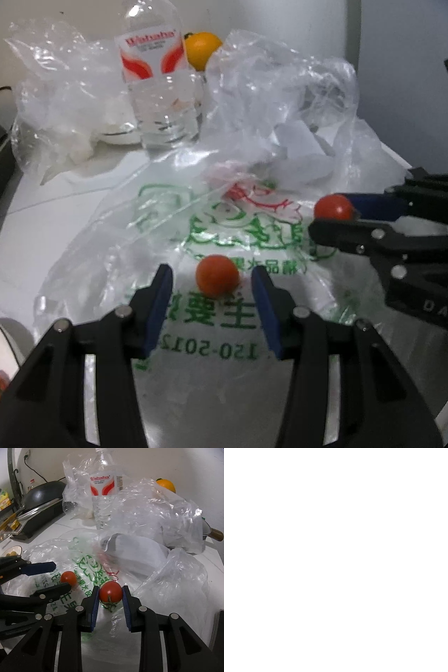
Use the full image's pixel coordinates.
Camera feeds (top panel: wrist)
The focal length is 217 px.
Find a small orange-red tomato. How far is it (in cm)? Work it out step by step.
Pixel: (217, 274)
Endpoints: (194, 276), (240, 276)
Apparent span = 240 − 194 = 46 px
Real span ≈ 2.9 cm
Depth = focal length × real span ÷ apparent span = 217 × 2.9 ÷ 46 = 13.7 cm
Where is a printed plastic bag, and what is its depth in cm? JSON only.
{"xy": [229, 324], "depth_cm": 12.6}
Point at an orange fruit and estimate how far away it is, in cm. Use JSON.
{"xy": [201, 49], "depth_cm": 31.9}
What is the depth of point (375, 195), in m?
0.111
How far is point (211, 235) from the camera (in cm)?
16.5
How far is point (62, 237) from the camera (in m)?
0.186
